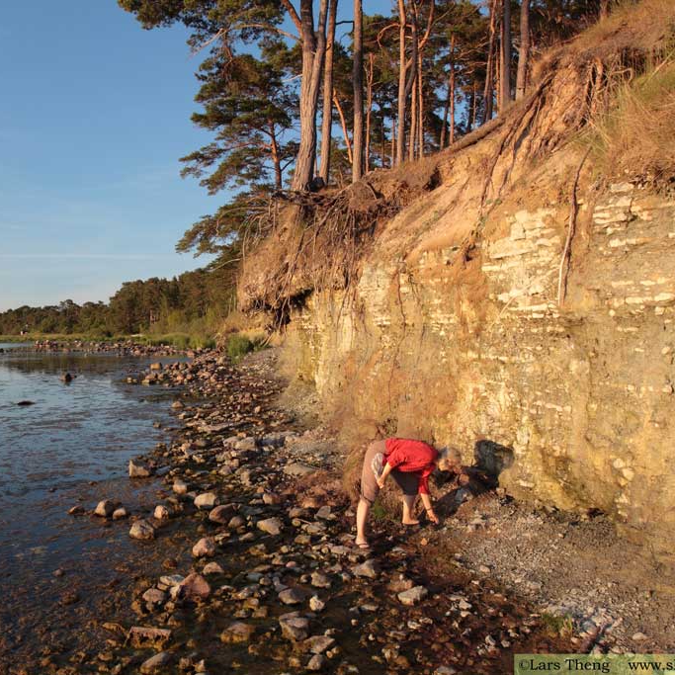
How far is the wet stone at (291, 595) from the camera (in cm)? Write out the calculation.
Edges: (278, 596), (309, 596)
Actual size ≈ 33.3 cm
Size in pixels = 309 − 278 = 31 px
Focal length ≈ 550 px
Depth = focal length × actual size ÷ size in pixels = 550 × 33.3 ÷ 31 = 590.8 cm
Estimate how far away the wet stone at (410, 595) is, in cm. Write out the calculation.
Edges: (399, 601), (427, 590)
Actual size ≈ 32.2 cm
Size in pixels = √((427 − 399)² + (601 − 590)²) = 30 px
Depth = focal length × actual size ÷ size in pixels = 550 × 32.2 ÷ 30 = 590.3 cm
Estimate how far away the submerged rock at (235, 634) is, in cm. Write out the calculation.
Edges: (221, 633), (253, 633)
Actual size ≈ 31.3 cm
Size in pixels = 253 − 221 = 32 px
Depth = focal length × actual size ÷ size in pixels = 550 × 31.3 ÷ 32 = 538.0 cm
